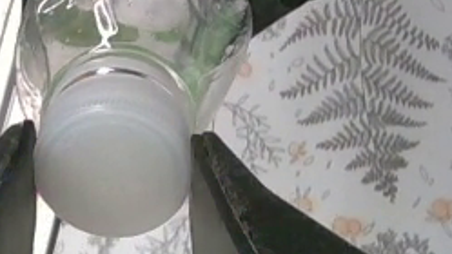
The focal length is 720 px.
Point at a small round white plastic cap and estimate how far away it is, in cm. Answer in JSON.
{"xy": [113, 155], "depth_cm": 13.8}
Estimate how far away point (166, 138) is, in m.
0.138
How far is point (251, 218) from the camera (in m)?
0.095
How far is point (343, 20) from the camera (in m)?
0.451
